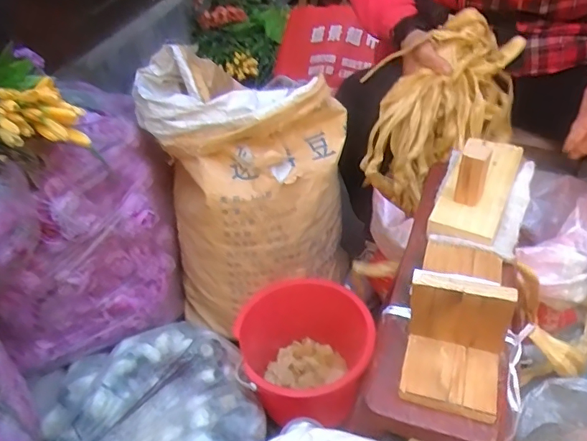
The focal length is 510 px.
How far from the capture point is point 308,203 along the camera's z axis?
0.835 meters

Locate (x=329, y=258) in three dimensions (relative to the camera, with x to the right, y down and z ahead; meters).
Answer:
(0.068, 0.072, 0.961)

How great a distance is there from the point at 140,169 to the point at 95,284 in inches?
7.57

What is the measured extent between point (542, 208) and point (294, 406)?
0.574m

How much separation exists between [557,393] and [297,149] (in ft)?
1.860

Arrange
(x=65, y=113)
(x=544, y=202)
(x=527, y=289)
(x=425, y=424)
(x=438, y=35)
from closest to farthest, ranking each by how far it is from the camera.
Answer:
(x=425, y=424), (x=65, y=113), (x=527, y=289), (x=438, y=35), (x=544, y=202)

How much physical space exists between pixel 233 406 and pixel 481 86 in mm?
671

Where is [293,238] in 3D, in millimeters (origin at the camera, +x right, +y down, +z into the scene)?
(0, 30, 848)

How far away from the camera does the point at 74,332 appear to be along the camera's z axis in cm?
79.2

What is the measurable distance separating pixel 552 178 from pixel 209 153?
0.637 metres

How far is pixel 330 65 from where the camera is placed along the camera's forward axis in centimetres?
161.9

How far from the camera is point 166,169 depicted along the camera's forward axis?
0.887 meters

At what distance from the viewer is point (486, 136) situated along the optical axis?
3.083 ft

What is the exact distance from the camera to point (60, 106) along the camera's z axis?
64.8 centimetres

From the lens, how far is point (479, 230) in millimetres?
584

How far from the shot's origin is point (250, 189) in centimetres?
79.8

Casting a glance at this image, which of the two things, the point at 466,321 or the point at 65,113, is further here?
the point at 65,113

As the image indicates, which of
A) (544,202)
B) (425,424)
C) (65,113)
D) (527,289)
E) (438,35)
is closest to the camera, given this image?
(425,424)

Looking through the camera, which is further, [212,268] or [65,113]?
[212,268]

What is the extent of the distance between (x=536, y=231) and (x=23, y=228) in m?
0.828

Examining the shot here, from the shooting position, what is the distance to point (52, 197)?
2.388 ft

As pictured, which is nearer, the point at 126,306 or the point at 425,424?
the point at 425,424

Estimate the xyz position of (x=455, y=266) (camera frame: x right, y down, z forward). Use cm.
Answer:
(17.7, 5.0, 55.9)
